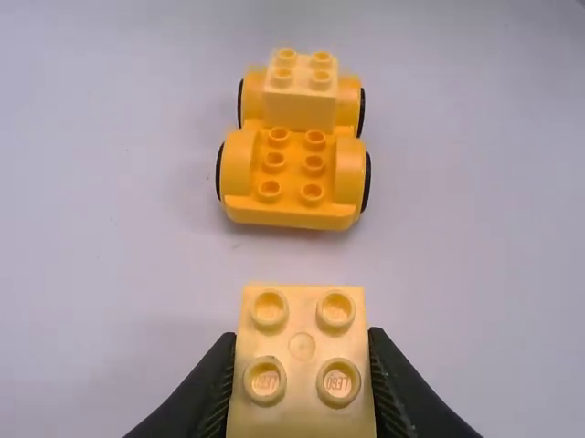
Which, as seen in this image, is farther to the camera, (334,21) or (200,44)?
(334,21)

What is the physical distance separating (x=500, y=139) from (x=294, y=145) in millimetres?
124

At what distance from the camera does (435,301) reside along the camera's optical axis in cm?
13.8

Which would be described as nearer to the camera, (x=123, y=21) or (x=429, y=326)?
(x=429, y=326)

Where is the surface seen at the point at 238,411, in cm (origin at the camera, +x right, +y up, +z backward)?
(-1.4, -4.2, -7.8)

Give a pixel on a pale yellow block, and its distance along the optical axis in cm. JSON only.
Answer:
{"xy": [300, 105], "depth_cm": 15.3}

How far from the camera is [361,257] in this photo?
14.8cm

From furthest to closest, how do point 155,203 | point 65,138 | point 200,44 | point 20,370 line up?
point 200,44 → point 65,138 → point 155,203 → point 20,370

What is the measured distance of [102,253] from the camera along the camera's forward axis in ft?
0.47

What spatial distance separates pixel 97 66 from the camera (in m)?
0.22

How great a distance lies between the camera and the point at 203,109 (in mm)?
201

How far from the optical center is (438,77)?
0.769 ft

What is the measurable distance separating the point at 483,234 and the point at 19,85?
0.871 feet

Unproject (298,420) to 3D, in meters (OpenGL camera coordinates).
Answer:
(0.000, -0.043, -0.076)

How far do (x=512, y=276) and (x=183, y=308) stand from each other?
0.13 metres

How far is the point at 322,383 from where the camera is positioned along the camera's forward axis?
0.08m

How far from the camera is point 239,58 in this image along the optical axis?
235 mm

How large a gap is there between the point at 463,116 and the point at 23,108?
250 millimetres
